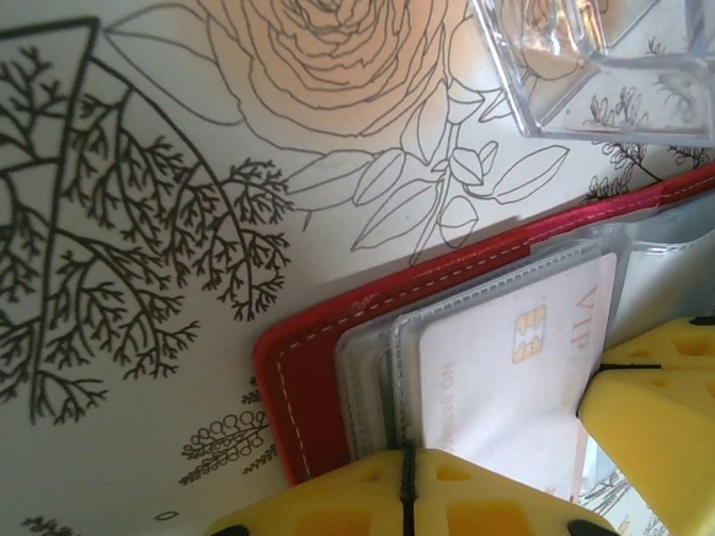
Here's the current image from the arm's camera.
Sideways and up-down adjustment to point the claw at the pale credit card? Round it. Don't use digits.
Right two centimetres; up two centimetres.

